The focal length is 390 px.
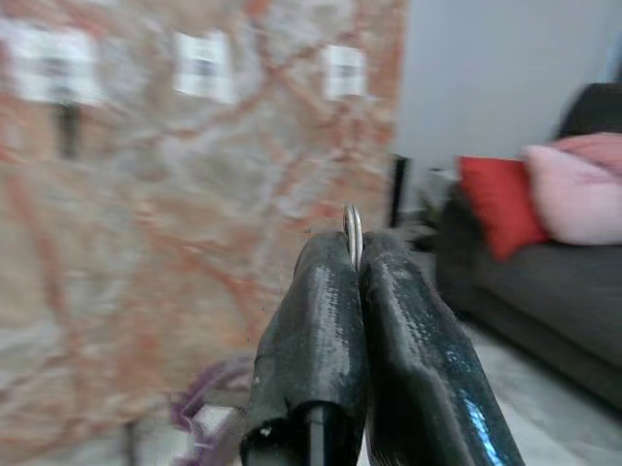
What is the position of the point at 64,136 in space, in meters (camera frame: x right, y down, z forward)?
(-0.378, -0.134, 0.599)

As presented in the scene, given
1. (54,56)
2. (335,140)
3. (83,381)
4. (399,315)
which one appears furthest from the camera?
(335,140)

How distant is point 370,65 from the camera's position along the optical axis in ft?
2.838

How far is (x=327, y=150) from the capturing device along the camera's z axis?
2.830 feet

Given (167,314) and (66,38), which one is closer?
(66,38)

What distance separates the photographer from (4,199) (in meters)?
0.583

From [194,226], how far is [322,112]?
0.354 m

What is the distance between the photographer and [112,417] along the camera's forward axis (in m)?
0.768

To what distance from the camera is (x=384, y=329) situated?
6.1 centimetres

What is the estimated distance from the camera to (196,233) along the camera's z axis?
75.7 centimetres

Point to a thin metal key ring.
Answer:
[352, 230]

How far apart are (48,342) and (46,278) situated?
0.119m

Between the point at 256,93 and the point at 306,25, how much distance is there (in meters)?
0.169

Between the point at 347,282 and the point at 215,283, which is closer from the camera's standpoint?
the point at 347,282

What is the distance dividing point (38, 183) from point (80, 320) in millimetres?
249

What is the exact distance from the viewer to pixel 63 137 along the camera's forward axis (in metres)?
0.598

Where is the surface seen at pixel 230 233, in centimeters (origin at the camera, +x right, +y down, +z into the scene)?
(-16.4, 1.9, 79.5)

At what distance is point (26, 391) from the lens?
0.674 meters
